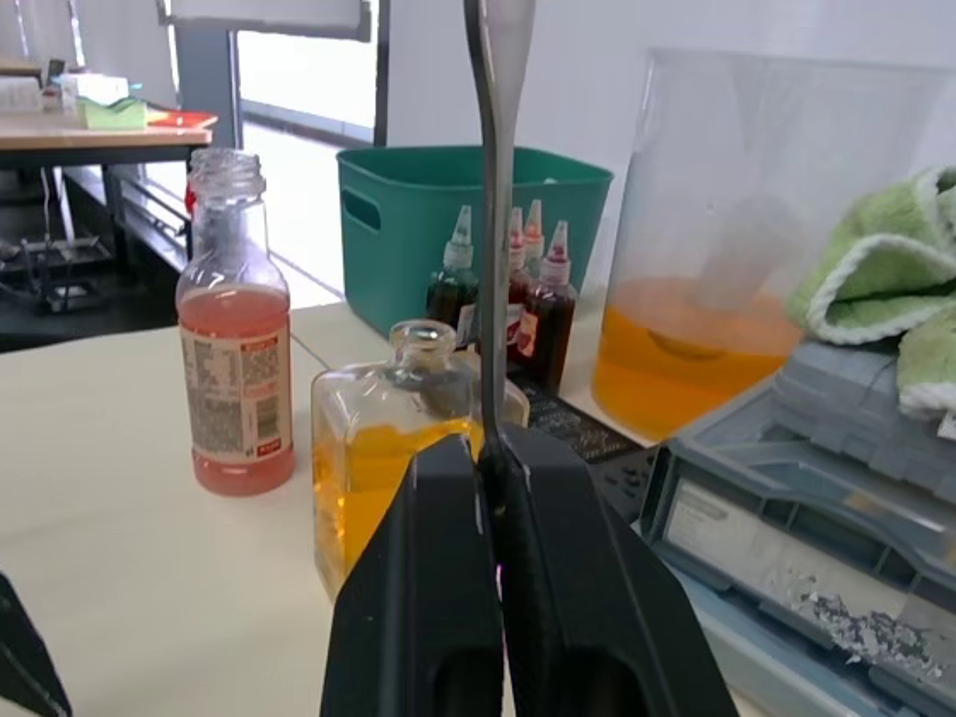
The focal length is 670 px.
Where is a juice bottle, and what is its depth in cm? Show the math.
Pixel: (233, 291)
Edge pixels: (228, 148), (239, 493)
Size in the image = √((239 − 228)² + (493 − 148)²) = 345 px
True size ≈ 19.2 cm
Distance from the camera = focal length × true size / size in the image = 670 × 19.2 / 345 = 37.3 cm
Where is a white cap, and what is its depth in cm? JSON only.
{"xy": [460, 248], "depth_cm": 50.2}
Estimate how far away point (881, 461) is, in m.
0.29
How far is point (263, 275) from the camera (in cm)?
36.1
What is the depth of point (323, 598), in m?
0.34
